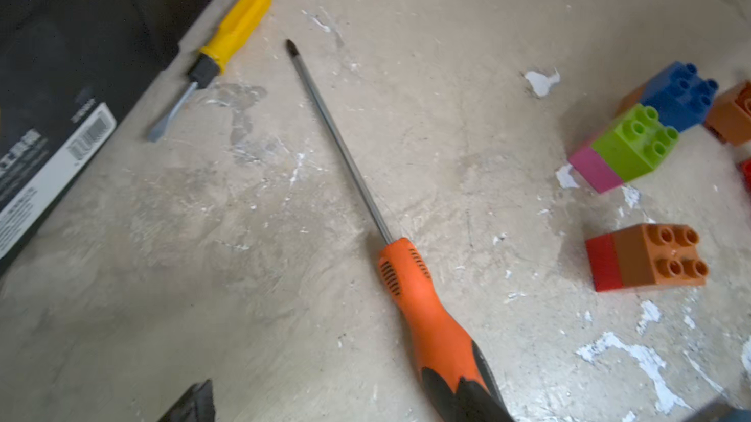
| offset to the black toolbox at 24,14, gripper frame (millimetres; count right and up and forward as positive) | [-109, 90, 72] |
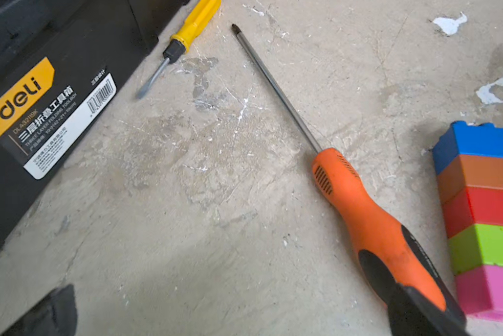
| offset to the screwdriver at 198,18, gripper frame (millimetres; positive means right and up and forward) | [-34, 30, 242] |
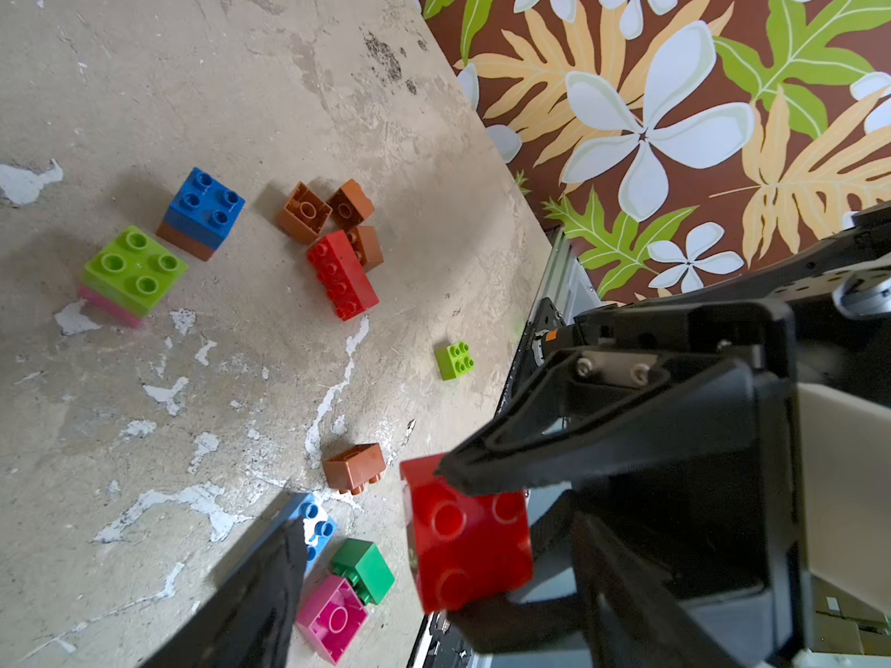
| offset to the blue cube at 203,212, gripper frame (millimetres; use signs: + is right and up and forward) | [-143, 45, 167] |
